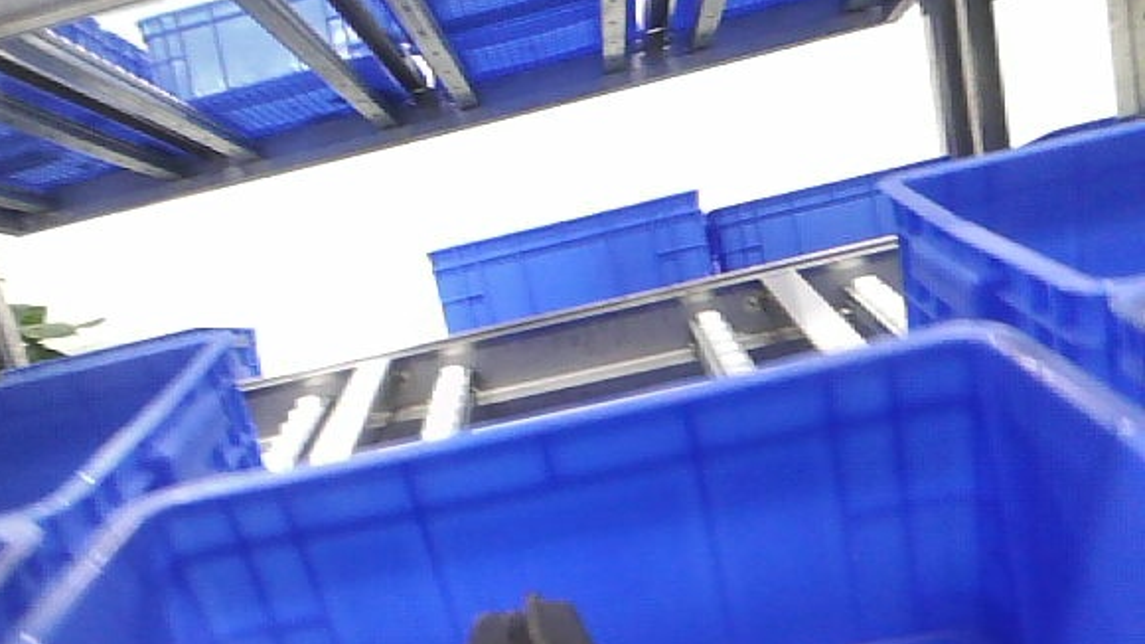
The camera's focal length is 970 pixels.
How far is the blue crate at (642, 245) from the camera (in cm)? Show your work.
True span ≈ 41.7 cm
Opposite edges: (441, 293), (704, 232)
Apparent span = √((704 − 441)² + (293 − 232)²) = 270 px
Depth = focal length × true span / apparent span = 970 × 41.7 / 270 = 149.8 cm
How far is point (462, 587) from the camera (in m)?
0.50
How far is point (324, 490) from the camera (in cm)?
48.1
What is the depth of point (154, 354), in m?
0.81
